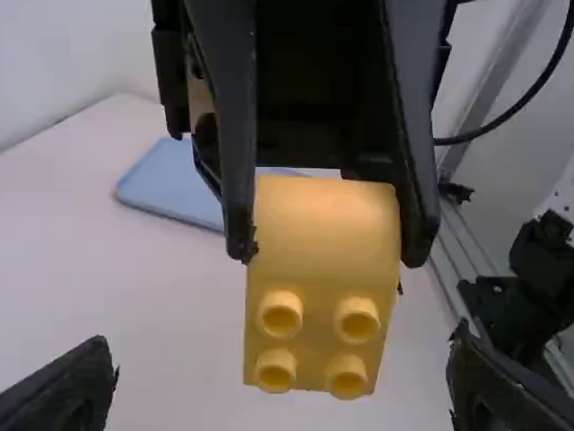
Which is the far one, point 489,380 or point 100,96?
Point 100,96.
Let me check the distance from point 100,96 to the yellow block at 323,257.
36.1 inches.
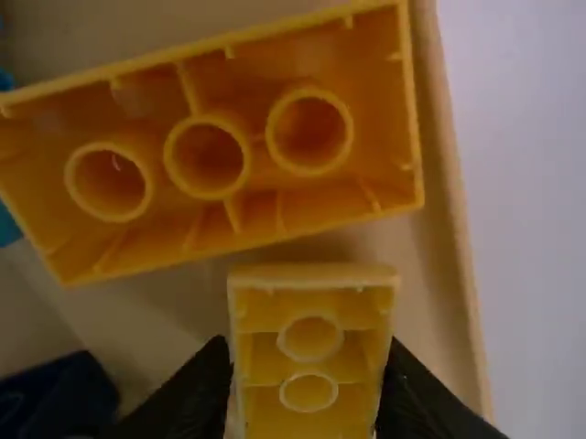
Which is the far one, point 222,133 or point 142,331?
Point 142,331.
Let me check the distance from point 249,266 to point 533,397.
4.6 inches.
